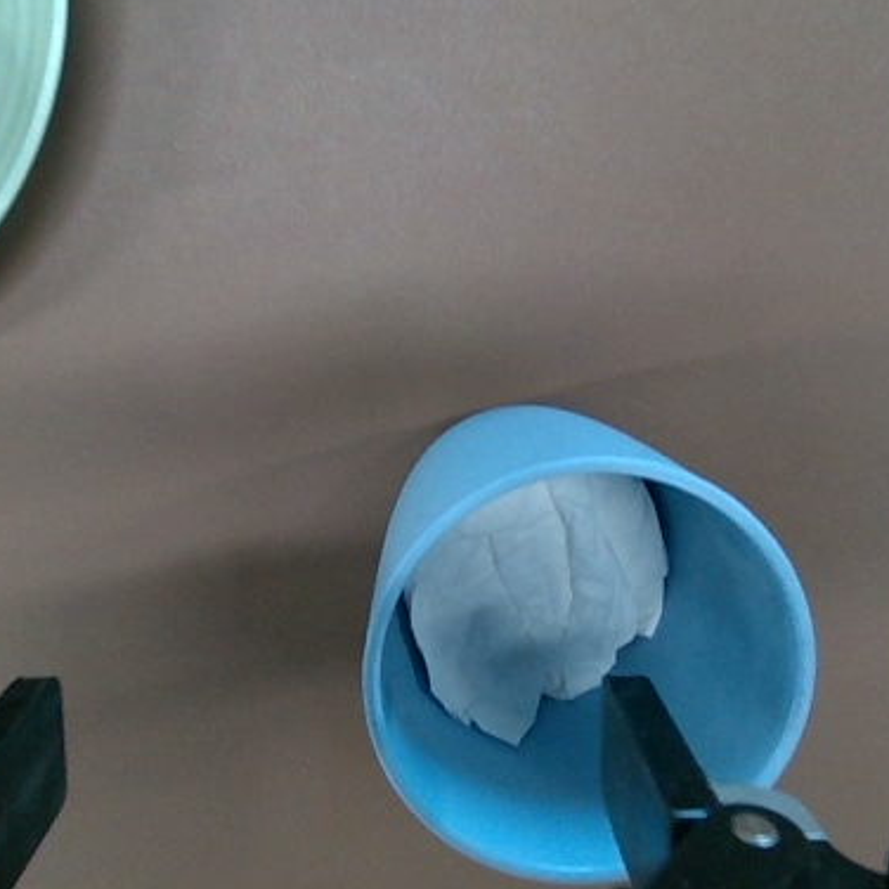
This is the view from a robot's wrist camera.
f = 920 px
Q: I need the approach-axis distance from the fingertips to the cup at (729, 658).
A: Around 2.6 cm to go.
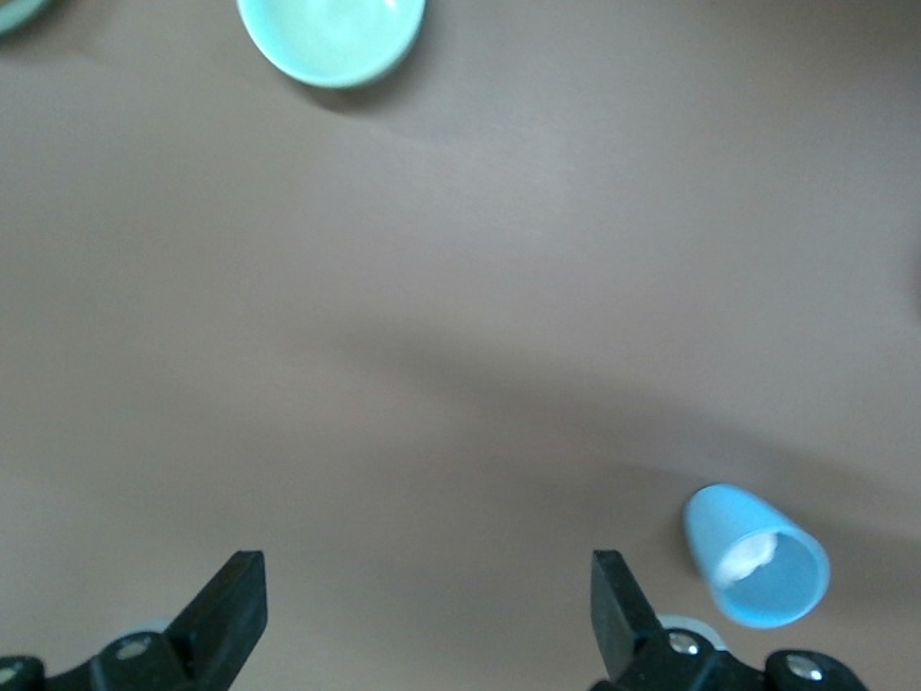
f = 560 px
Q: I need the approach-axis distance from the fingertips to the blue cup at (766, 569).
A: Around 28.1 cm to go.
